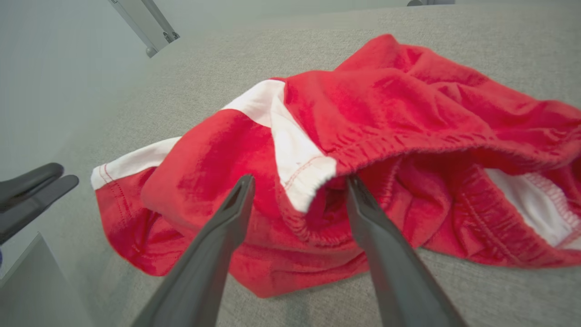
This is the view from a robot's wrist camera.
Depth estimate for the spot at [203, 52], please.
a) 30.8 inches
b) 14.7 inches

b

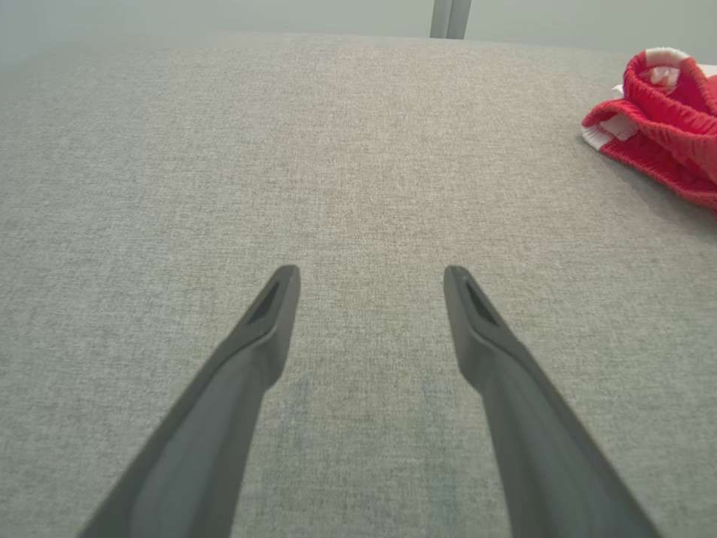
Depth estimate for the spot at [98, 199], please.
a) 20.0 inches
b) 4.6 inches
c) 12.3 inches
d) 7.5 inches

d

